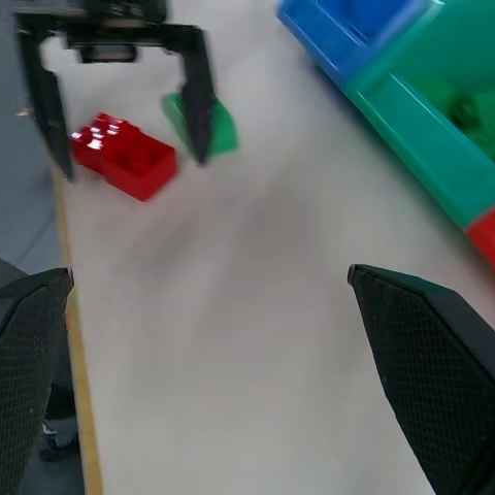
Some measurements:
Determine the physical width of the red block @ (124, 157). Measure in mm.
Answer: That'd be about 35 mm.
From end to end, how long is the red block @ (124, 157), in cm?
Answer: around 6.2 cm
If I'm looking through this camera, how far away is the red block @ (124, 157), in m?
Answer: Depth: 0.230 m.
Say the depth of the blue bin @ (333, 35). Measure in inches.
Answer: Close to 10.4 in.
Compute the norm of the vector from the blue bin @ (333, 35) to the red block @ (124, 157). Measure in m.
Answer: The distance is about 0.160 m.
